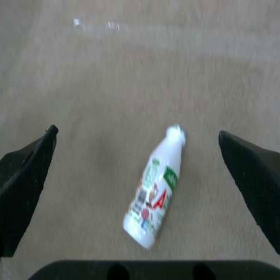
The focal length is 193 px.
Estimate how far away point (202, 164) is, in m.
0.28
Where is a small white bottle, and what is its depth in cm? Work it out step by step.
Pixel: (154, 190)
Opposite edges: (141, 178), (173, 191)
Size in pixels = √((173 - 141)² + (191 - 178)²) = 35 px
Physical size ≈ 4.6 cm
Distance = focal length × physical size / size in pixels = 193 × 4.6 / 35 = 25.4 cm
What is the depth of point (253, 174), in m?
0.09
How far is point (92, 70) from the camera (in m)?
0.39
